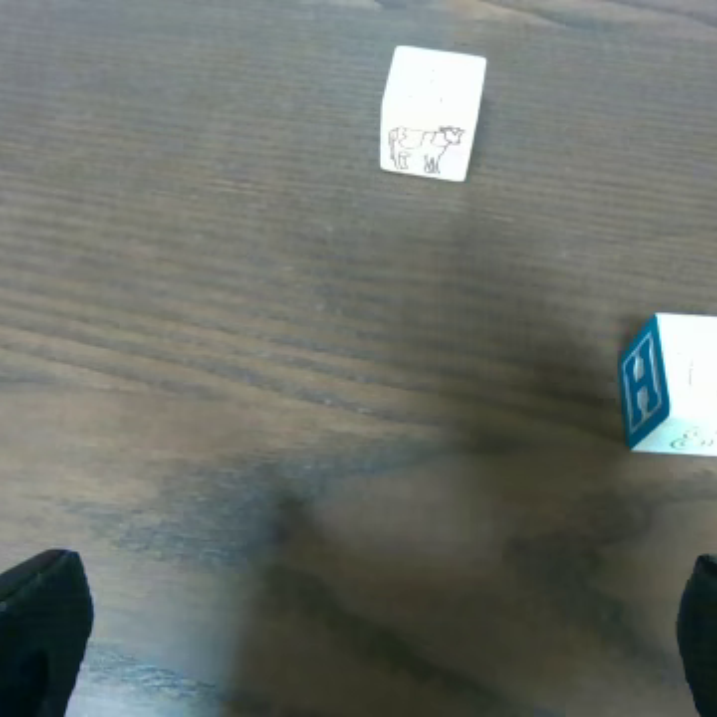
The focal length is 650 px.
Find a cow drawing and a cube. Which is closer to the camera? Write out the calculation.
Cow drawing: at (417, 146), depth ≈ 21.5 cm
Cube: at (700, 369), depth ≈ 16.5 cm
Comparison: 16.5 < 21.5
Closer to the camera: cube
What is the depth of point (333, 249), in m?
0.215
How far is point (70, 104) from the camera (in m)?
0.239
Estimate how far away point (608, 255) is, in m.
0.218
